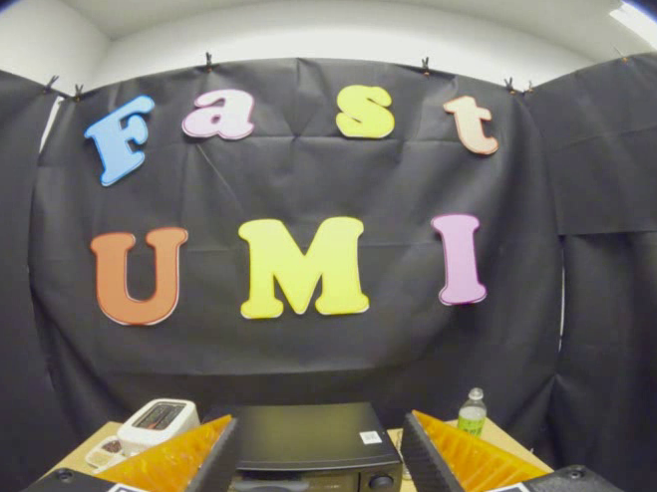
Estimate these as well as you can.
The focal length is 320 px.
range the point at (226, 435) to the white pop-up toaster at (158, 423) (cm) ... 56.0
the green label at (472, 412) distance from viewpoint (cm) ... 52.1
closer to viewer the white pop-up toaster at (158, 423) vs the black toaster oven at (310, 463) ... black toaster oven
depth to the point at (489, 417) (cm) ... 83.1
